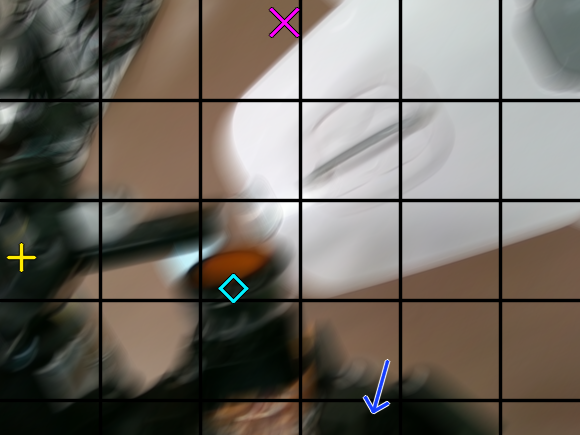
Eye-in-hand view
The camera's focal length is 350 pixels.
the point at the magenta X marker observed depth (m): 0.486
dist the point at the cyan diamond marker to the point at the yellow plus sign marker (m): 0.113
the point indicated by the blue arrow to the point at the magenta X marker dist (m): 0.508
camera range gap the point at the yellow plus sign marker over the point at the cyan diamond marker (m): 0.048
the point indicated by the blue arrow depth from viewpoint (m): 0.105
